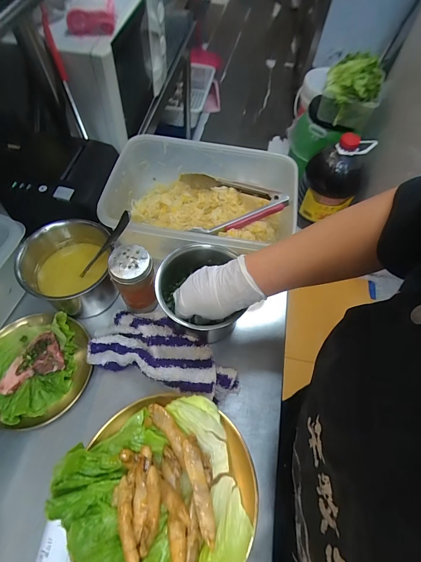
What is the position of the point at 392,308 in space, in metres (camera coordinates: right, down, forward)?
(0.122, 0.018, 0.202)

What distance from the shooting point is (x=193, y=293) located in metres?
0.398

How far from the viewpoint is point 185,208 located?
1.854 feet

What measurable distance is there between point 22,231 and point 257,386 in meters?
0.426

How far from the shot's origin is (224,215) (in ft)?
1.757

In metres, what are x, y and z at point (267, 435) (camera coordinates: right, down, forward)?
(0.080, 0.216, 0.422)

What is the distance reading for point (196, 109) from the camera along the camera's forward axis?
2.238 m

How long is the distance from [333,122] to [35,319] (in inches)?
55.78

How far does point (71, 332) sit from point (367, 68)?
150.5 centimetres

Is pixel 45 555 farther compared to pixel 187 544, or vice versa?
pixel 45 555

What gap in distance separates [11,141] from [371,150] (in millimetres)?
1313

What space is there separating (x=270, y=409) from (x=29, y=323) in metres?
0.390

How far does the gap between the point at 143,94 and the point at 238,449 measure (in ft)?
3.576

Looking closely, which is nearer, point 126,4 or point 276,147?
point 126,4

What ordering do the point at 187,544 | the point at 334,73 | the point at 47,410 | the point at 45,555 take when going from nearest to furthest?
1. the point at 187,544
2. the point at 45,555
3. the point at 47,410
4. the point at 334,73

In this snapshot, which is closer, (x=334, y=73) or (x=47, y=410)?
(x=47, y=410)

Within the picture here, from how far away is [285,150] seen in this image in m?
2.525

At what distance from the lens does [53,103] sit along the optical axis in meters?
0.560

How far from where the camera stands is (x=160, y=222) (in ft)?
1.872

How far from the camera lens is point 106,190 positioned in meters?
0.495

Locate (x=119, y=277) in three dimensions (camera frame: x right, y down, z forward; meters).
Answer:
(-0.120, -0.005, 0.397)

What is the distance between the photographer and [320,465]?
0.755ft

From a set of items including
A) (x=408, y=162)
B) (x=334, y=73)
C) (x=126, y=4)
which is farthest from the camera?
(x=408, y=162)
